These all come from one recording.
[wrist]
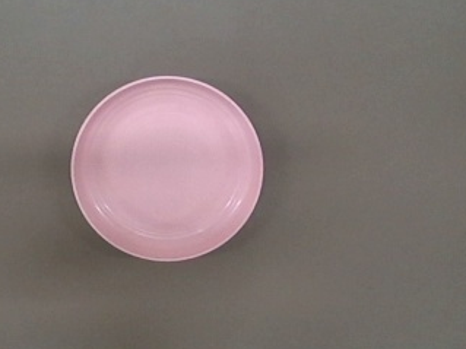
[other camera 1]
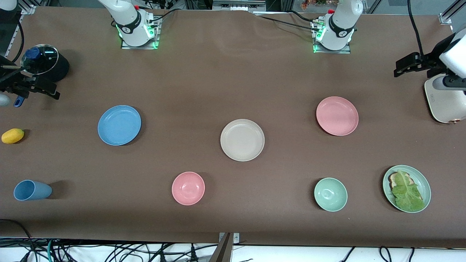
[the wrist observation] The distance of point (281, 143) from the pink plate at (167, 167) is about 0.123 m.
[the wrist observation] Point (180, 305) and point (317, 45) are 0.322 m apart.
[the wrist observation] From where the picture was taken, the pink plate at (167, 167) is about 0.601 m away.
